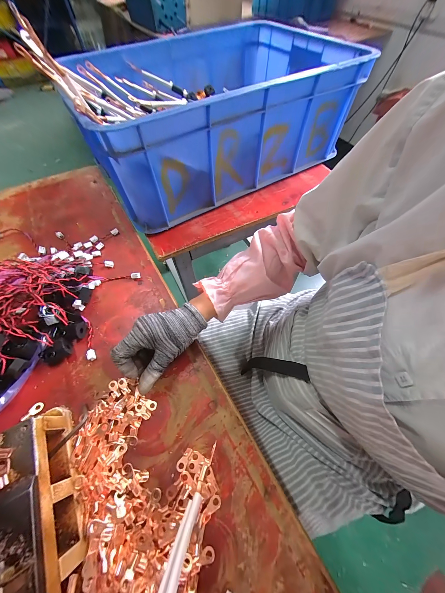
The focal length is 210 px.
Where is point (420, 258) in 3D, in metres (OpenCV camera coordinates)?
(0.143, -0.027, 0.153)

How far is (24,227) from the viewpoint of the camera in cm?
45.2

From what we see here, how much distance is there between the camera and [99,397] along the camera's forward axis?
0.290 m

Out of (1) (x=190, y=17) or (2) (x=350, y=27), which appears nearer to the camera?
(2) (x=350, y=27)

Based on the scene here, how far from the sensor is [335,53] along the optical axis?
1.516 feet

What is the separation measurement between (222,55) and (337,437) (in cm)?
96.5

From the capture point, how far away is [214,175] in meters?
0.446

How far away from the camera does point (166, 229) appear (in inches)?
18.08

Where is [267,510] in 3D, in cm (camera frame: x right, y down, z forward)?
(5.0, 23.5, 23.2)

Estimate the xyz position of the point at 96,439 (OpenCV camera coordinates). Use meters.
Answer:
(-0.156, 0.178, 0.263)

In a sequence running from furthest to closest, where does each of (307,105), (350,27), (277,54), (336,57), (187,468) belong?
(350,27) > (277,54) > (336,57) > (307,105) > (187,468)

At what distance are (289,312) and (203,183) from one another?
327mm

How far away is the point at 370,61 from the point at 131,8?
2.461 meters

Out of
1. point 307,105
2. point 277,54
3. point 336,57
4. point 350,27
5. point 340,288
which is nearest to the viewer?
point 340,288

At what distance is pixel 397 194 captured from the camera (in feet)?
0.578

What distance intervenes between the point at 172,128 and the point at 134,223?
0.202 metres

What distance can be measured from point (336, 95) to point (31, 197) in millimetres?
710

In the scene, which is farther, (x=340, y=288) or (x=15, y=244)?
(x=15, y=244)

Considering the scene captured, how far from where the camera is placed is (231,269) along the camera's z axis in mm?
322

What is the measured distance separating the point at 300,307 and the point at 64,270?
424mm

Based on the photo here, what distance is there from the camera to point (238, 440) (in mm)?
264

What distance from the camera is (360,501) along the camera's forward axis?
1.049 ft
